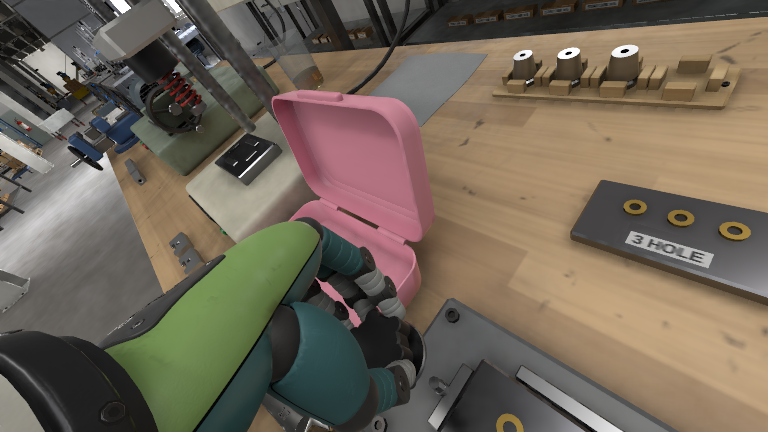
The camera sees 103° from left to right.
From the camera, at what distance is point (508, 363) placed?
223mm

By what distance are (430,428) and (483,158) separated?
1.002 ft

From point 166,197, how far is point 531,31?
6.717 feet

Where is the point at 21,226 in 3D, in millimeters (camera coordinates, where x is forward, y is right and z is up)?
(5086, -6024, -175)

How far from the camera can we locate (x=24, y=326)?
107.44 inches

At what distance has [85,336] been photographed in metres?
2.207

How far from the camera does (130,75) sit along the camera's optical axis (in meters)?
3.586

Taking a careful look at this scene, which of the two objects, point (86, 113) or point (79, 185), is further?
point (86, 113)

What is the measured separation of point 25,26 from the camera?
725.14 inches

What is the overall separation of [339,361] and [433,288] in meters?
0.231

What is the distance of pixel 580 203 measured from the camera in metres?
0.306

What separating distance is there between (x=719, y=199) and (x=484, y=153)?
220mm

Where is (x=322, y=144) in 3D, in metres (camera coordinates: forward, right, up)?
(0.382, -0.077, 0.089)

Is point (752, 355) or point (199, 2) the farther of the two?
point (199, 2)

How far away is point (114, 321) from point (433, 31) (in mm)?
3186

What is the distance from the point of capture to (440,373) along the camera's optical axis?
237mm

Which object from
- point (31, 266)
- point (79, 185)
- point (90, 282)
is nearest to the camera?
point (90, 282)

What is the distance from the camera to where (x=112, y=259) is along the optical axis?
2.809 m

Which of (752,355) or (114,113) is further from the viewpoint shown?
(114,113)

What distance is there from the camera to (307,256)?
117mm

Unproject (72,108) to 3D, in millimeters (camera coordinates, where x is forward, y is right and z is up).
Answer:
(16997, -17301, 5971)

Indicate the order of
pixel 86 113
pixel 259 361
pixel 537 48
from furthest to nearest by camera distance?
pixel 86 113 > pixel 537 48 > pixel 259 361

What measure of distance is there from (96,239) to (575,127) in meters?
4.433
